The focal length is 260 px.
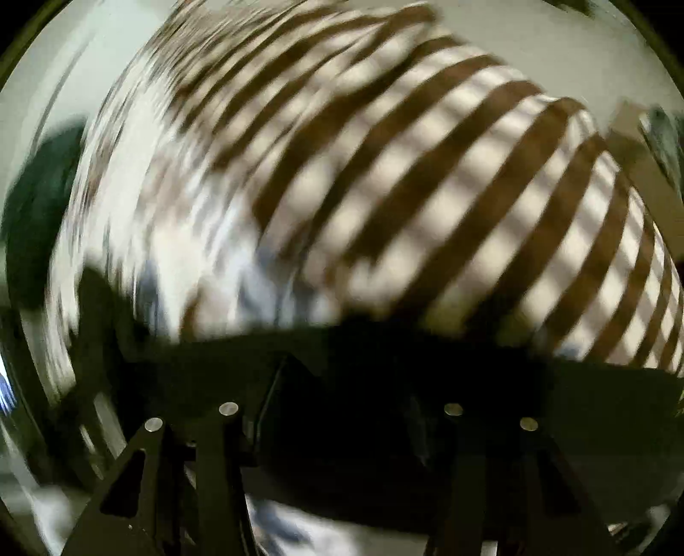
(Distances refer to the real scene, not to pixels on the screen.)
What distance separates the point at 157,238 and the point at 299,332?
157 millimetres

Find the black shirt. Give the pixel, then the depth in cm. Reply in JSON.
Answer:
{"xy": [470, 355], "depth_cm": 10.2}

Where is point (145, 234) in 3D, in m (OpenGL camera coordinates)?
(-0.179, 0.051, -0.192)

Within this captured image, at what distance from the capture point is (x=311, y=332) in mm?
125

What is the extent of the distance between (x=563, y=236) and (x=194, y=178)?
23.1cm

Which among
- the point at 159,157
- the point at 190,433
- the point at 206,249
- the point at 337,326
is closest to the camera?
the point at 190,433

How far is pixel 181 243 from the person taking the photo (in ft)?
0.54

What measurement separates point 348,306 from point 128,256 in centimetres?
24.3

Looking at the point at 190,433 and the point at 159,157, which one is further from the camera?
the point at 159,157

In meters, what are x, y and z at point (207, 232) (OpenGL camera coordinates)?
(-0.086, 0.037, -0.154)

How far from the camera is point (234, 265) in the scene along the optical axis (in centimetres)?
14.3

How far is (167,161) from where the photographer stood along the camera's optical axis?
18.5cm

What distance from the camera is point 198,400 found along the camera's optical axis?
15.1 centimetres

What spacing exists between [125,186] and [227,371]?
0.959 ft

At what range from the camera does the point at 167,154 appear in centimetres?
18.7

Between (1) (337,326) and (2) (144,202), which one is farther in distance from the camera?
(2) (144,202)

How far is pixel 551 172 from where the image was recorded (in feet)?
0.28

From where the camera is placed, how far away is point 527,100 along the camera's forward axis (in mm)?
86
